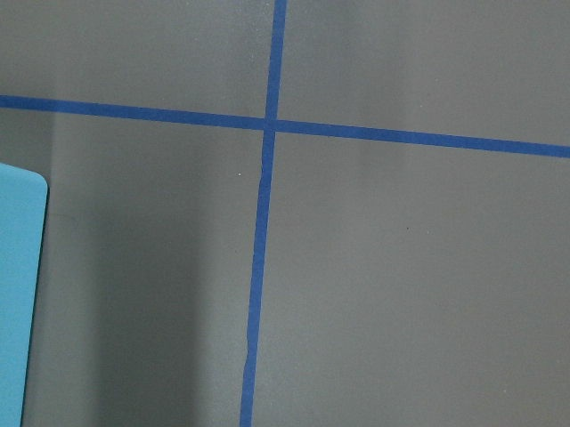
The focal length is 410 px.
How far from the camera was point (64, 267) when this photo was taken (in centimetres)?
34.3

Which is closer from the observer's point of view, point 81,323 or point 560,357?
point 81,323

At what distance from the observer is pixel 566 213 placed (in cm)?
36.6

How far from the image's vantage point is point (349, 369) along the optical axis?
357 millimetres

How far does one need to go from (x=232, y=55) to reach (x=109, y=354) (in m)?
0.272

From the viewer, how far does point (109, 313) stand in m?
0.346

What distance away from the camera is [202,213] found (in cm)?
34.9

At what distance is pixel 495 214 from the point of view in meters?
0.362

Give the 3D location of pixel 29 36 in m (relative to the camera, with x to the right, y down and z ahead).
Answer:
(-0.210, -0.146, 0.339)

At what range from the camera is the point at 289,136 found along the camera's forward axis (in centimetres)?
35.2

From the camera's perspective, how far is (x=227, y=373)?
35.2 centimetres

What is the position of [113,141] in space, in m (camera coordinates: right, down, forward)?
(-0.142, -0.059, 0.344)

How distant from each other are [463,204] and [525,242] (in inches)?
2.58

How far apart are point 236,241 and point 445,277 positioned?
0.606 ft

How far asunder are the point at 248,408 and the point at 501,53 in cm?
37.9

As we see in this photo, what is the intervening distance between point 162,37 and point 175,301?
22.1 cm

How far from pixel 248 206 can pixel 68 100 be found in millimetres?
174

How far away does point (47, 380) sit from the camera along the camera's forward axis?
1.127 ft

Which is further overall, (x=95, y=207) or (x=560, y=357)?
(x=560, y=357)

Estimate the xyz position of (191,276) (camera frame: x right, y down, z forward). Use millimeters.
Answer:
(-78, 53, 349)
